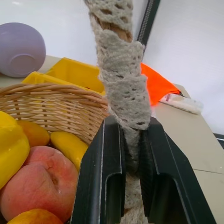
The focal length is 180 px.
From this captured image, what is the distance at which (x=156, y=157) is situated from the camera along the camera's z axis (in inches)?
2.43

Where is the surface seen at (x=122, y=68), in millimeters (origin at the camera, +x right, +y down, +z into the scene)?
(4, -16, 66)

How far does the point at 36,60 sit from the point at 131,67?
0.433 meters

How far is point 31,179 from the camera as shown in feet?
0.491

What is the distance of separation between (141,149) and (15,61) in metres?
0.417

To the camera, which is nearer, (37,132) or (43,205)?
(43,205)

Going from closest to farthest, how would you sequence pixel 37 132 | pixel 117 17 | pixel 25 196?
pixel 117 17 < pixel 25 196 < pixel 37 132

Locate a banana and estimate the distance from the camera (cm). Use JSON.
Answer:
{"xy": [68, 147], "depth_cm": 21.7}

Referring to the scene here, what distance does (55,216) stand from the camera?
5.51 inches

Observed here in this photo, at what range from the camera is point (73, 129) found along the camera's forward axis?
25.0 centimetres

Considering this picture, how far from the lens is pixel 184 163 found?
6.3 centimetres

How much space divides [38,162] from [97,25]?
142mm

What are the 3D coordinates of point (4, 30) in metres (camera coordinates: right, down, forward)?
(-0.231, -0.174, 0.385)

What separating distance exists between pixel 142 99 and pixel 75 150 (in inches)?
6.42

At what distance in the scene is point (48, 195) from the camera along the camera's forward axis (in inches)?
5.85

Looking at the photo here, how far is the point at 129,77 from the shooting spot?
6.7cm

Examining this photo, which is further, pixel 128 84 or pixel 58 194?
pixel 58 194

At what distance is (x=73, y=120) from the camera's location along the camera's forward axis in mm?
247
